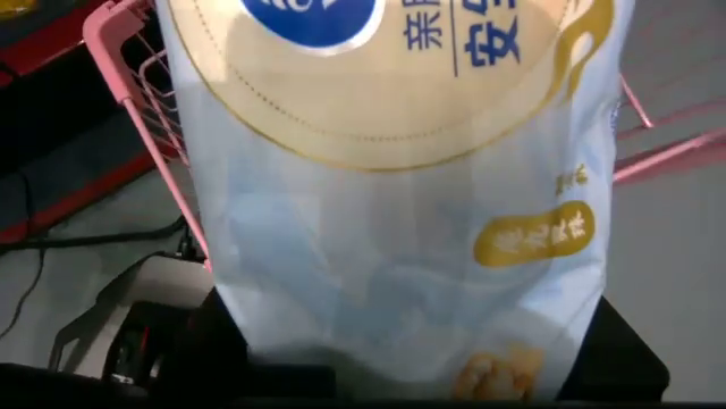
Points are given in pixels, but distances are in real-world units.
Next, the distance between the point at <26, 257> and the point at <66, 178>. 299 mm or so.
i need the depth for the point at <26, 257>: Somewhere near 1043 mm.
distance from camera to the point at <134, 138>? Close to 944 mm.
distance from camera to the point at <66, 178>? It's roughly 945 mm from the lens.
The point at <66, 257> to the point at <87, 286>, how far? Best guess: 103 mm.
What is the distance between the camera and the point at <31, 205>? Its depth is about 945 mm.
